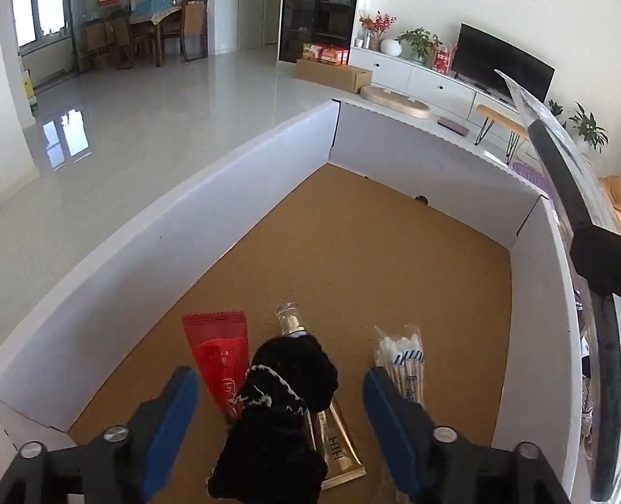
### Looking at this photo, is pixel x=302, y=195 or the gold tube near x=339, y=448 farther from where the picture was taken?
Pixel x=302, y=195, by depth.

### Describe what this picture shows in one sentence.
A gripper reaches into a large open box holding a few small items, including two tubes, a fuzzy object and a clear pack of cotton swabs, with a bright living room behind it.

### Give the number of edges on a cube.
12 edges

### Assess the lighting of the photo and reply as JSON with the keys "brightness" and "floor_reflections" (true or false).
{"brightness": "bright", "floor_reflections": true}

### How far back from the lens is pixel x=72, y=84? Round it.
The depth is 284 centimeters.

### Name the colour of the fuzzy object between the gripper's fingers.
Mostly black

### I need to know: is pixel x=514, y=99 over 91 centimeters from the camera?
Yes

### Seen from the camera, which is farther off, the red packet near x=217, y=350 or the white box near x=163, y=255?
The white box, I'd say.

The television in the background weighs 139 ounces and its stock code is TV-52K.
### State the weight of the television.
139 ounces

